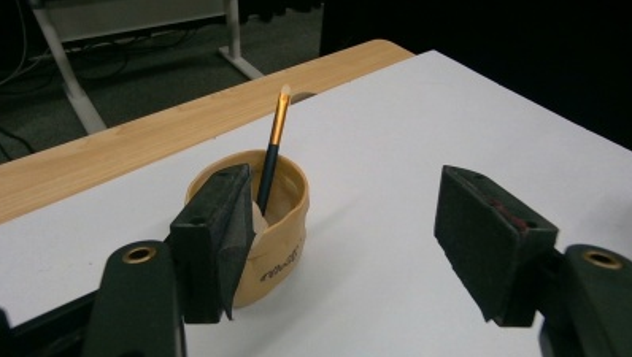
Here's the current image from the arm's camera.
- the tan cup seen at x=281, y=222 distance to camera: 20 cm
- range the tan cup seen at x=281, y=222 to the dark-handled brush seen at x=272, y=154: 5 cm
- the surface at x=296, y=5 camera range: 221 cm
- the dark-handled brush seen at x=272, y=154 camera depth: 23 cm
